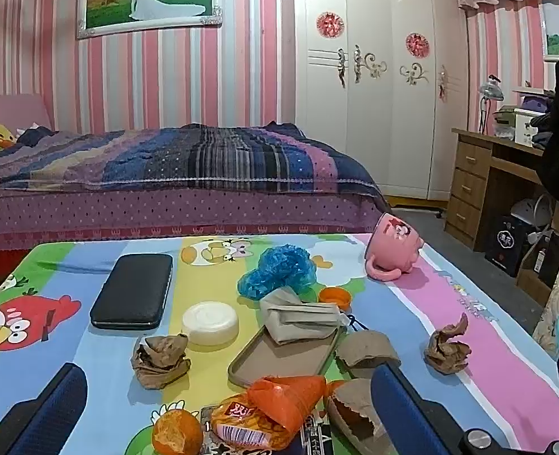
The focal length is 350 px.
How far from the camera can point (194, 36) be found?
2695 millimetres

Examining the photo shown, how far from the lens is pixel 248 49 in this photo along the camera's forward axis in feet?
9.244

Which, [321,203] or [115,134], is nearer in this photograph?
[321,203]

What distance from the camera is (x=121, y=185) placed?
1.117 m

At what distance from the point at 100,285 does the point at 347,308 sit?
31.8 cm

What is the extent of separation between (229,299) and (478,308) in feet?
1.103

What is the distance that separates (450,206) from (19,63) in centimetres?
368.2

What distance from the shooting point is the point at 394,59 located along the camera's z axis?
8.019 feet

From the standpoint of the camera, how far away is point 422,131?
2.647 meters

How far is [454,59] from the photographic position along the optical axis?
249.7cm

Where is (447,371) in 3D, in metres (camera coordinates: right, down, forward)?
(0.173, 0.136, 0.297)

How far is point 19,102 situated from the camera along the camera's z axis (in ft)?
7.098

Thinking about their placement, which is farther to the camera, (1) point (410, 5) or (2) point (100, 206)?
(1) point (410, 5)

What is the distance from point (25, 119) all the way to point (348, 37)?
104.49 inches

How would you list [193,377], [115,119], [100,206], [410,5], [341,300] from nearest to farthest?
[193,377] → [341,300] → [100,206] → [410,5] → [115,119]

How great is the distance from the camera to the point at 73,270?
439mm

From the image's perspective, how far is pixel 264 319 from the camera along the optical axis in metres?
0.343

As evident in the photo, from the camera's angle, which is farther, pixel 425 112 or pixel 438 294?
pixel 425 112

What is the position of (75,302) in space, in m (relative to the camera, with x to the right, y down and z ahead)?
(-0.250, 0.088, 0.368)

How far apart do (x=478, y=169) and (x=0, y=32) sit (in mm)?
3658

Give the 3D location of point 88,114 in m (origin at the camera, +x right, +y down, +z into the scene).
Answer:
(-1.706, -1.103, 2.742)

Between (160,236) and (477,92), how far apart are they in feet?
9.298

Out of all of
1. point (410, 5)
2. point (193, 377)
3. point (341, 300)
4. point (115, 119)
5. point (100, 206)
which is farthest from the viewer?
point (115, 119)
